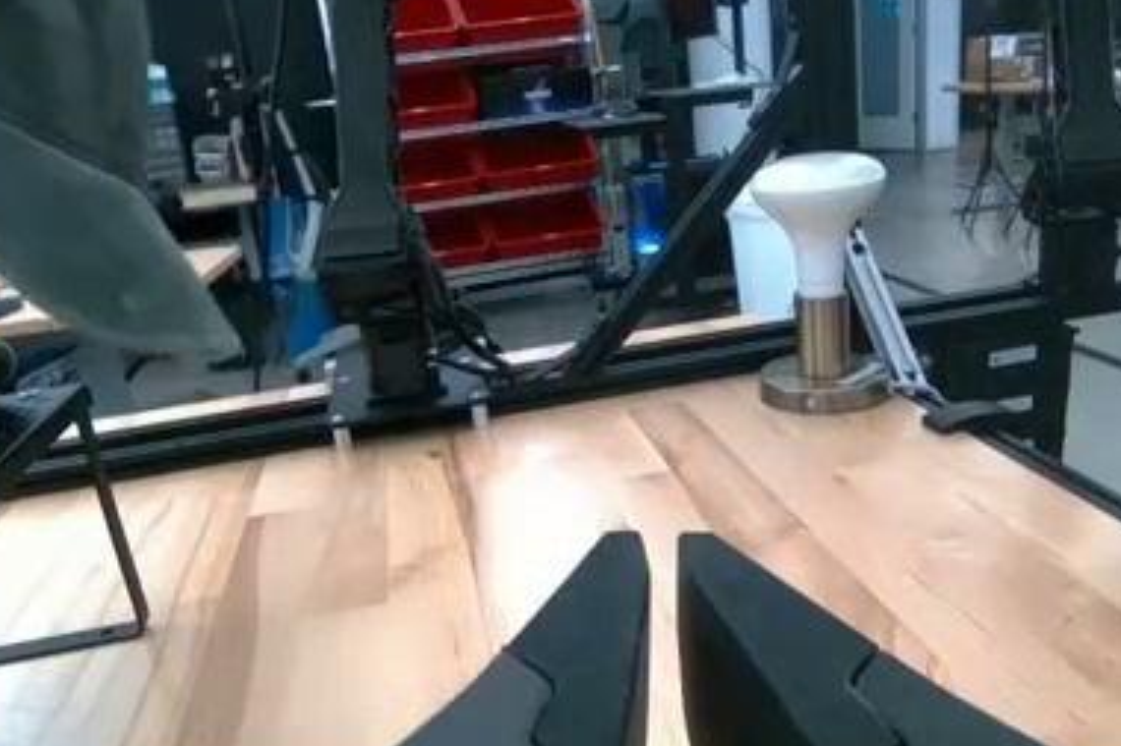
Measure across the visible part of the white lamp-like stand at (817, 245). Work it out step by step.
Actual size ≈ 18.2 cm
Edges: (816, 154), (820, 411)
Size in the image = √((820 - 816)² + (411 - 154)²) = 257 px
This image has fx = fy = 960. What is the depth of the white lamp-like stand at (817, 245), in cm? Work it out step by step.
Depth = focal length · actual size / size in the image = 960 · 18.2 / 257 = 68.0 cm
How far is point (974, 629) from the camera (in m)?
0.420
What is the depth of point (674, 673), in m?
0.416
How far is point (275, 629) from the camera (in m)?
0.491
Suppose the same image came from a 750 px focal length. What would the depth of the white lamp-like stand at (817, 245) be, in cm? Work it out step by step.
Depth = focal length · actual size / size in the image = 750 · 18.2 / 257 = 53.1 cm
